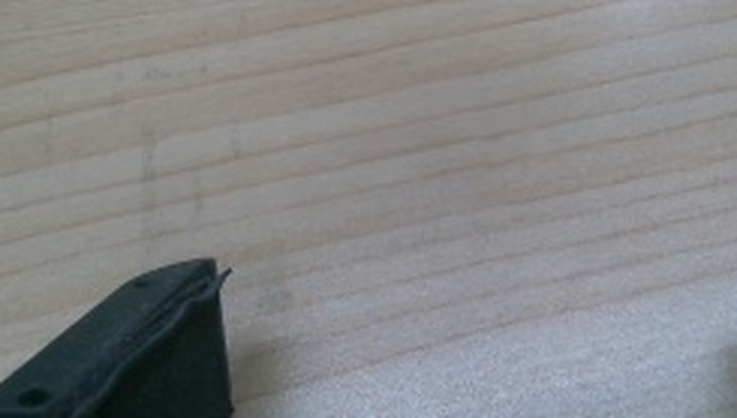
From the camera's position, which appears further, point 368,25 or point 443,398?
point 368,25

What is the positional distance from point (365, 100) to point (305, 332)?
0.162 feet

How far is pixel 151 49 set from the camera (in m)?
0.146

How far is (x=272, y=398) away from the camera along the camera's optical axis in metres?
0.106

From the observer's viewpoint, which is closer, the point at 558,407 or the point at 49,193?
the point at 558,407

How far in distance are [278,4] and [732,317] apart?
0.369 feet

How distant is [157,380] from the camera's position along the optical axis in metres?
0.074

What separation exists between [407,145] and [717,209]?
0.193 ft

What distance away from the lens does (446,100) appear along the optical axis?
13.2cm

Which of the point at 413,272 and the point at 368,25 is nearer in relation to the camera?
the point at 413,272

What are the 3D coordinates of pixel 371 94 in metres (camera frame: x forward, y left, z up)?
(0.134, -0.001, 0.023)

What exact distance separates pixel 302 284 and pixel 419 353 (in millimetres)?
24

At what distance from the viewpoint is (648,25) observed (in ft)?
0.447

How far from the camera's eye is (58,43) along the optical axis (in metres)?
0.150

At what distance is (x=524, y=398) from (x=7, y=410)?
0.233 ft

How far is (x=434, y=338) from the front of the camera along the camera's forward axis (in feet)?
0.353

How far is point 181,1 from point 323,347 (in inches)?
3.46

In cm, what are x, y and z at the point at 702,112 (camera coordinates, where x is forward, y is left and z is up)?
(12.4, -6.6, 1.9)

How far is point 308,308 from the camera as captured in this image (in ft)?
0.370

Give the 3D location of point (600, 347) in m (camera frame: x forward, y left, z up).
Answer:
(0.104, -0.038, -0.023)

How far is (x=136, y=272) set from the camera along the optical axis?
120mm
